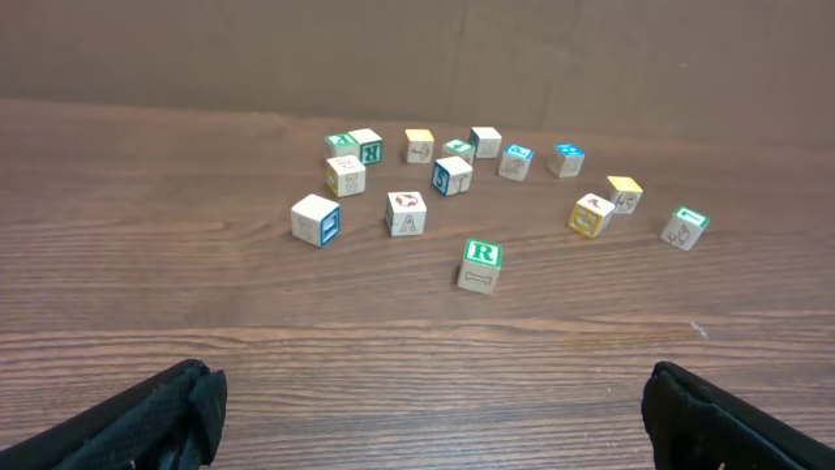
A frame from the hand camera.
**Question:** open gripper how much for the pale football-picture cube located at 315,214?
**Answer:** 0.041 m

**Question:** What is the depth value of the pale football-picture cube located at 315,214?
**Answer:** 0.354 m

